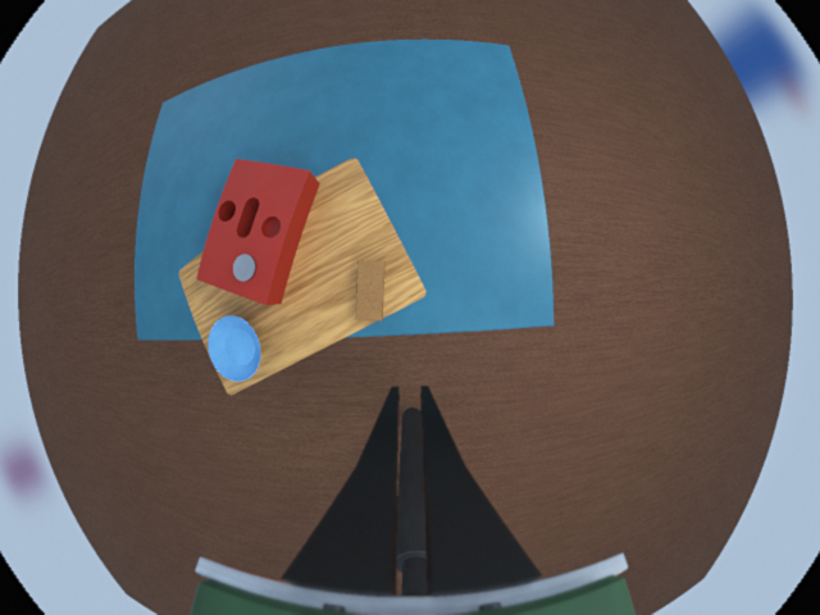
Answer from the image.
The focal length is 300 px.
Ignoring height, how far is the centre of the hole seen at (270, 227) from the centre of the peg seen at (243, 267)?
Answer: 0.069 m.
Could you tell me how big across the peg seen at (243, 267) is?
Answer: 0.038 m.
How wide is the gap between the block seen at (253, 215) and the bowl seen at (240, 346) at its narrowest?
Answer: 0.037 m.
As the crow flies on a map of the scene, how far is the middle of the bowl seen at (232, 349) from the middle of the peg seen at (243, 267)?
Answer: 0.131 m.
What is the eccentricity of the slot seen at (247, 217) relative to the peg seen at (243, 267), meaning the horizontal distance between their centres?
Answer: 0.075 m.
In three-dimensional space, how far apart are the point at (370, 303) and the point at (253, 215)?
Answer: 0.235 m.
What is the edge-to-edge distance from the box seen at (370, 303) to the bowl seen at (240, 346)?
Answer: 0.155 m.
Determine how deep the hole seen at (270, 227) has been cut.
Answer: 0.014 m.
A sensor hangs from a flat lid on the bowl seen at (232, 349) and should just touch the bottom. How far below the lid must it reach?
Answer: 0.021 m.
